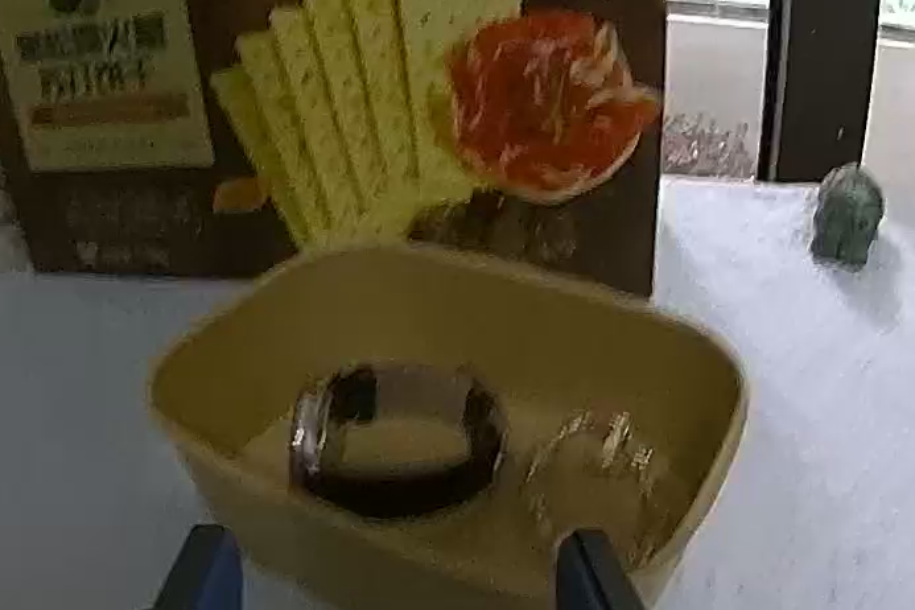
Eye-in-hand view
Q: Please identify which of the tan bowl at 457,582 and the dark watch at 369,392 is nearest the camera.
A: The tan bowl, by the look of it.
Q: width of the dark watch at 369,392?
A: 65 mm
